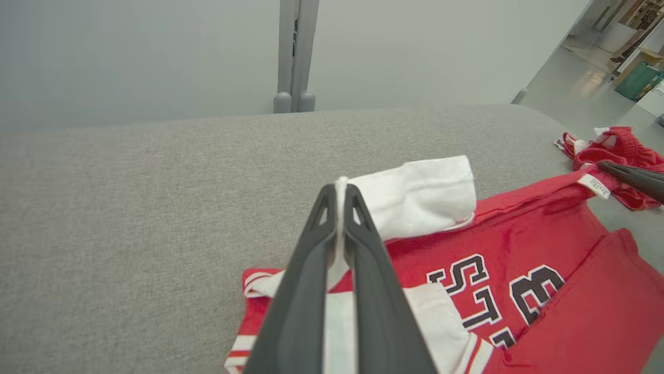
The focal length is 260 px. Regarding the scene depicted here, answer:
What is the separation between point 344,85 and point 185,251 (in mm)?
594

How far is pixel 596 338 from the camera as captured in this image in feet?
0.627

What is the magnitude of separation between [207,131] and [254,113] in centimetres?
34.4

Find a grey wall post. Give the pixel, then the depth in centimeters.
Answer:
(293, 57), 57.7 centimeters

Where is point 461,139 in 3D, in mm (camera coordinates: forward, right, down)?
(377, 192, -57)

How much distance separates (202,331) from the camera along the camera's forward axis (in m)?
0.157

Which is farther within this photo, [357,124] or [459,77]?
[459,77]

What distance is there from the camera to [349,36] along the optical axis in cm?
58.6

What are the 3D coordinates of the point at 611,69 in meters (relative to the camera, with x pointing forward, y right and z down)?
(2.888, 3.392, -1.324)

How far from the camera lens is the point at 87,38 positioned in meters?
0.394

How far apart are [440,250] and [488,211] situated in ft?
0.210

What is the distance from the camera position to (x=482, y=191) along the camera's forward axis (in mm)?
298

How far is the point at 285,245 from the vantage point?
20.8 centimetres

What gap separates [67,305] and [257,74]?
51.6 centimetres

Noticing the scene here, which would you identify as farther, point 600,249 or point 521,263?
point 600,249

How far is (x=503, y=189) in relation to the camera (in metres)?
0.310

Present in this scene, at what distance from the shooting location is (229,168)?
0.834 ft

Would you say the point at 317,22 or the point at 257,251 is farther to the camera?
the point at 317,22
